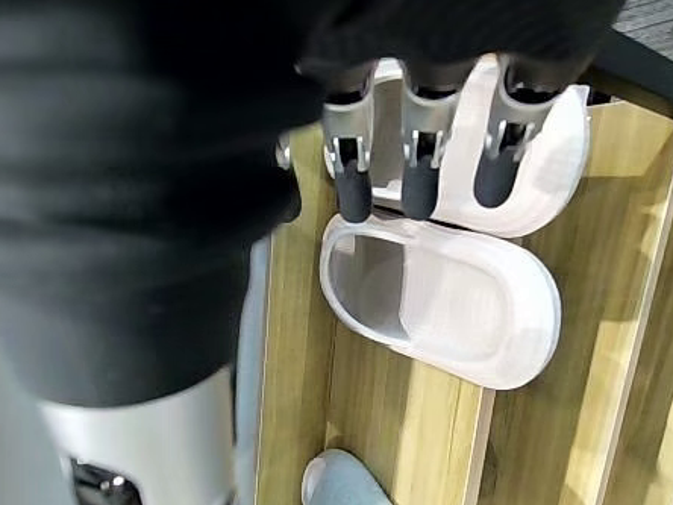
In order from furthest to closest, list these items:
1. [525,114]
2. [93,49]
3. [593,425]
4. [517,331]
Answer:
[593,425] → [517,331] → [525,114] → [93,49]

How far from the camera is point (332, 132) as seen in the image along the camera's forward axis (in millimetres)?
147

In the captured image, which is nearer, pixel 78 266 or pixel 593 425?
pixel 78 266

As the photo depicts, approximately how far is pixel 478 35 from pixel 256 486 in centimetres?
49.8

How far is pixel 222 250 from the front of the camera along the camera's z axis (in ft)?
0.186

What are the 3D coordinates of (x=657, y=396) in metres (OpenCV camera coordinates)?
(0.371, 0.167, 0.539)

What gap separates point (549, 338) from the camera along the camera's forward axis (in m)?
0.256

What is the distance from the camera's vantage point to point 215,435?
64mm

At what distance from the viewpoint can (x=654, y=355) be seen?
21.35 inches

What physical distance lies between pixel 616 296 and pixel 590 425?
0.122 m

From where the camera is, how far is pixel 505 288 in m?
0.277

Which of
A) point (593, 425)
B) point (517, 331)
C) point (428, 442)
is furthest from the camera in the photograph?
point (593, 425)

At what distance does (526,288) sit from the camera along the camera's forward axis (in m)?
0.266

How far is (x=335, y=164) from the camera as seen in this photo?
16.6 cm

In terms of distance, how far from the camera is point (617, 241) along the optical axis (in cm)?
42.0

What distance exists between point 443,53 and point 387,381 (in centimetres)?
36.9

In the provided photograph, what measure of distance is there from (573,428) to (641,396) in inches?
6.67

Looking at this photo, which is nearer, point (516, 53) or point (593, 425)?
point (516, 53)

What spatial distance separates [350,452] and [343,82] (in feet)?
1.353

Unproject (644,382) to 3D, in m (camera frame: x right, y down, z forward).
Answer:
(0.361, 0.153, 0.547)

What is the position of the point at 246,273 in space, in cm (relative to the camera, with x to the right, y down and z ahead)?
(-1.2, 0.3, 6.5)

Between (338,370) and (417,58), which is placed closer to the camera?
(417,58)

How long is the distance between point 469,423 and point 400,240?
0.140 metres
